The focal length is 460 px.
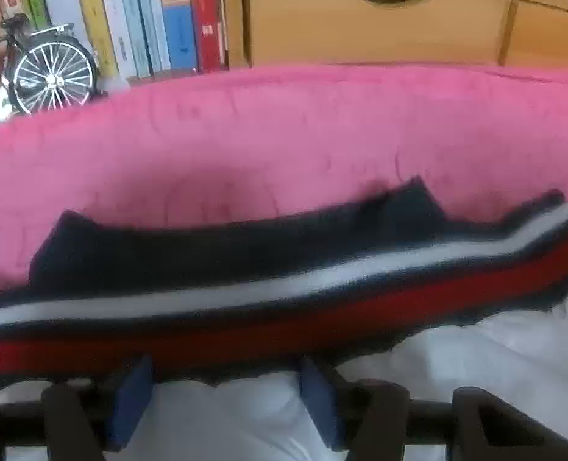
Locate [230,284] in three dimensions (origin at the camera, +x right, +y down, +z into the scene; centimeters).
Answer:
(-1.9, 1.9, 15.9)

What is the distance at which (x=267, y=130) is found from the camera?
0.282 meters

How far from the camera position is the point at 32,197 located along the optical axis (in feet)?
0.770

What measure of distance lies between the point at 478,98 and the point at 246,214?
22.3 cm

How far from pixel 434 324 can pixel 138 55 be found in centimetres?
30.4

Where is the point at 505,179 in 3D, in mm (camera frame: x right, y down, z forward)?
(140, -33, 262)

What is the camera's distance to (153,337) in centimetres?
14.4

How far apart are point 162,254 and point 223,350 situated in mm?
46

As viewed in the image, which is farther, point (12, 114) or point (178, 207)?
point (12, 114)

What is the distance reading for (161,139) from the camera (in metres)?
0.273

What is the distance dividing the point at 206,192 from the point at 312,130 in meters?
0.085

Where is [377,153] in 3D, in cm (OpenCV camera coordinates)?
(5.7, -4.7, 27.0)

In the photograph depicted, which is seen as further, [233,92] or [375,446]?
[233,92]

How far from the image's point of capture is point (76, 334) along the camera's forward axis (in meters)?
0.141

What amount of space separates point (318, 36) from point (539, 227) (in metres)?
0.219

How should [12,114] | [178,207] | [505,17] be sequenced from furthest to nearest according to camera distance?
[505,17] > [12,114] > [178,207]

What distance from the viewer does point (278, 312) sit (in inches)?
6.01

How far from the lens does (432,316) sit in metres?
0.149

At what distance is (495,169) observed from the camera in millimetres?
268

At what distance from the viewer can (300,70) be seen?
0.326 metres

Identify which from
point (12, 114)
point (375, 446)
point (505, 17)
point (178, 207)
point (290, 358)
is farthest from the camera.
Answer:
point (505, 17)

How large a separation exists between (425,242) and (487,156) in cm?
14.3

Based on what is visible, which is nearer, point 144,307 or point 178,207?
point 144,307
